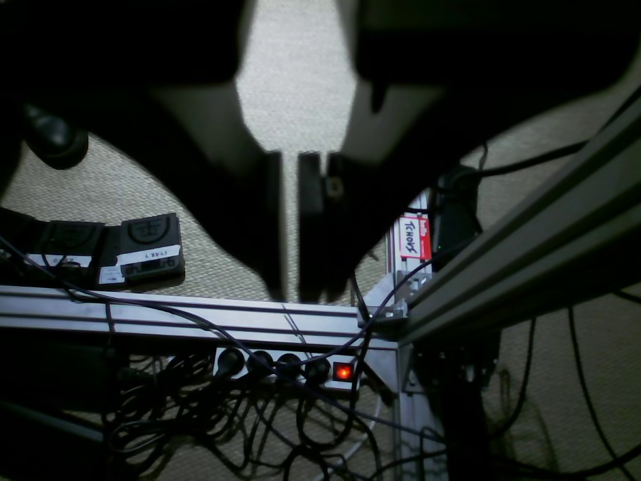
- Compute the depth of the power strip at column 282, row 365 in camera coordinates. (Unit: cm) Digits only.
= 50
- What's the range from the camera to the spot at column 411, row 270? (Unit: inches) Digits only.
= 22
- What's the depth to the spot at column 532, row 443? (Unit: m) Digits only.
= 0.56
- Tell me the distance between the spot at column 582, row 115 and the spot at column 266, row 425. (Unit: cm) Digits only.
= 91
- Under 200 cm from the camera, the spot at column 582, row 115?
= Yes.
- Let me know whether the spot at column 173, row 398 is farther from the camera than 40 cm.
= Yes.
